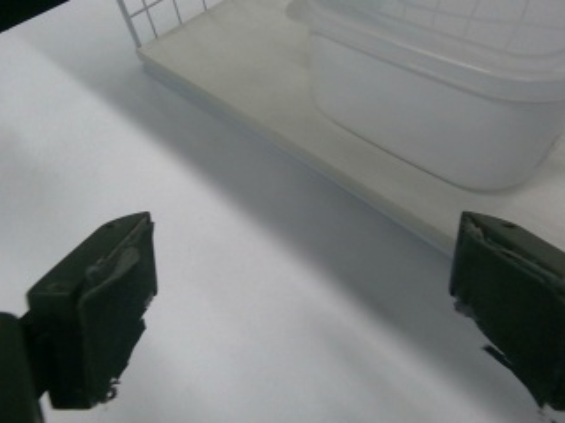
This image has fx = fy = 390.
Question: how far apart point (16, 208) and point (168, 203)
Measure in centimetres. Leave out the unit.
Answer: 9.3

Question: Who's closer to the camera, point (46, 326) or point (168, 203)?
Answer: point (46, 326)

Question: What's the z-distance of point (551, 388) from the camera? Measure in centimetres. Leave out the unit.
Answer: 7.1

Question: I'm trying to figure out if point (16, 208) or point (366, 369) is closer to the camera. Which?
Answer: point (366, 369)

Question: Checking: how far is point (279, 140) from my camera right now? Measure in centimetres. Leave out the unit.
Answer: 21.4

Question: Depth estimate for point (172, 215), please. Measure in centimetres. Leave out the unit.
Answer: 20.6

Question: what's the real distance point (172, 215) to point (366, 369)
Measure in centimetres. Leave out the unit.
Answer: 12.3

